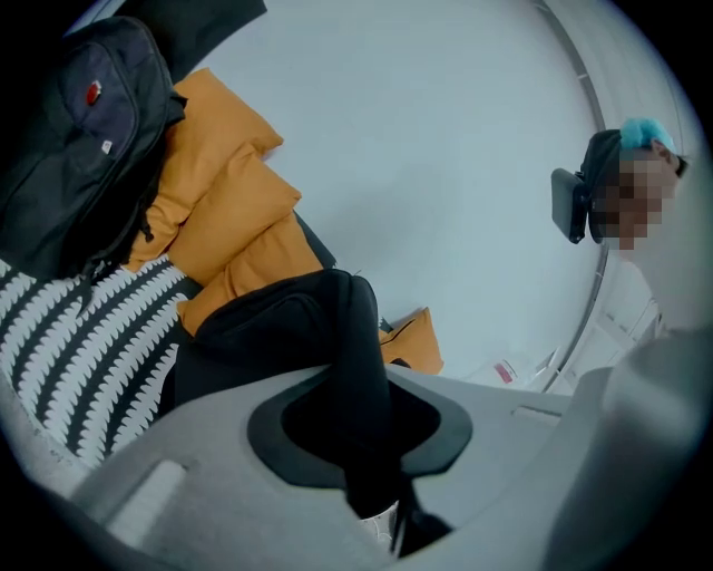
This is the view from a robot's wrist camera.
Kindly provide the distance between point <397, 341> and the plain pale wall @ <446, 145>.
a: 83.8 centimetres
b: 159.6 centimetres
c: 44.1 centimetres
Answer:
a
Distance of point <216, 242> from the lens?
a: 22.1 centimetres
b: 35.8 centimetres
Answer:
b
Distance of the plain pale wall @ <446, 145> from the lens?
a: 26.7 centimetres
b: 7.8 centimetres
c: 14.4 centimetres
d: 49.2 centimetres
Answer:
d
